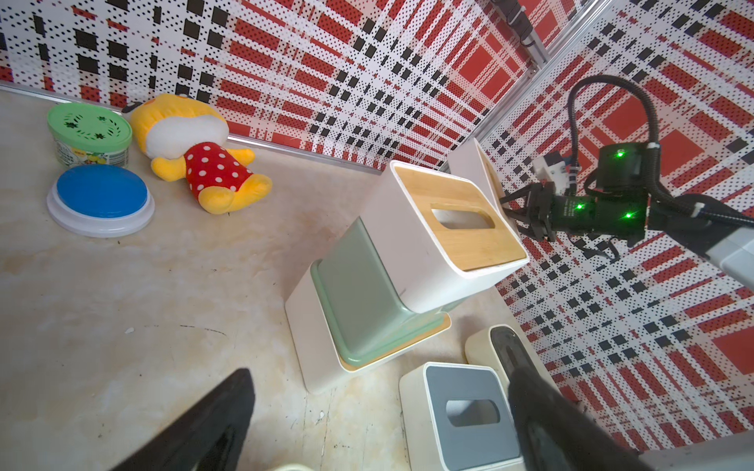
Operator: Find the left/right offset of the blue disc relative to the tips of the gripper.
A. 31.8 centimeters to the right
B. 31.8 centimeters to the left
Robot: B.
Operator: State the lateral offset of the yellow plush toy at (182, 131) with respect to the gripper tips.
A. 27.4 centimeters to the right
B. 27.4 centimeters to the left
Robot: B.
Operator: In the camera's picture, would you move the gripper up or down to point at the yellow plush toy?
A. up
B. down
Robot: A.
